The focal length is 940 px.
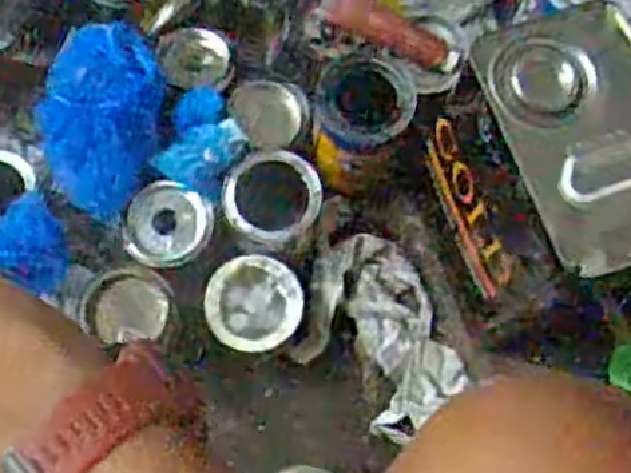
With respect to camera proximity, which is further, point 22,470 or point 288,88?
point 288,88

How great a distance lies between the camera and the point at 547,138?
0.613 meters

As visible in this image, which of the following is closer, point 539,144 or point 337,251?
point 539,144

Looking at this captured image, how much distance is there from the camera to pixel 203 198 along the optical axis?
726mm

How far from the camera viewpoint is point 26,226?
703 millimetres

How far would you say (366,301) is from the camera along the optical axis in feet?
2.555

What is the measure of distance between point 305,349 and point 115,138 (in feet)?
0.749

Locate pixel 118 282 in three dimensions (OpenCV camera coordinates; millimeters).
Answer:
(-145, 34, 686)

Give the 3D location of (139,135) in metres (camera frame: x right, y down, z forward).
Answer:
(-0.137, -0.079, 0.726)

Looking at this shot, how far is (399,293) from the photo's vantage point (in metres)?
0.788

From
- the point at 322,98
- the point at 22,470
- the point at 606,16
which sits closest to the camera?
the point at 22,470

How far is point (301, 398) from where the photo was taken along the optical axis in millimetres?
764

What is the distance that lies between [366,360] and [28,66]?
1.280 ft

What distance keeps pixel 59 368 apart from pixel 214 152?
0.428 metres

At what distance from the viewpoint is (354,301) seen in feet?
2.554

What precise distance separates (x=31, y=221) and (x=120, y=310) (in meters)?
0.101

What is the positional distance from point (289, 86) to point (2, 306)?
0.499 m

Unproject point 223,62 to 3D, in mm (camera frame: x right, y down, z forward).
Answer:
(-75, -143, 768)

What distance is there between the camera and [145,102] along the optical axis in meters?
0.725

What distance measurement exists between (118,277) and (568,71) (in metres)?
0.342

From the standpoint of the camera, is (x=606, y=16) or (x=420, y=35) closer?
(x=606, y=16)

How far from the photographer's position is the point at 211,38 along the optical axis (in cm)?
76.7

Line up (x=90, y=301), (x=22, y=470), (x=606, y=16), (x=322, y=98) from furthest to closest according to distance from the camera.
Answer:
(x=322, y=98)
(x=90, y=301)
(x=606, y=16)
(x=22, y=470)
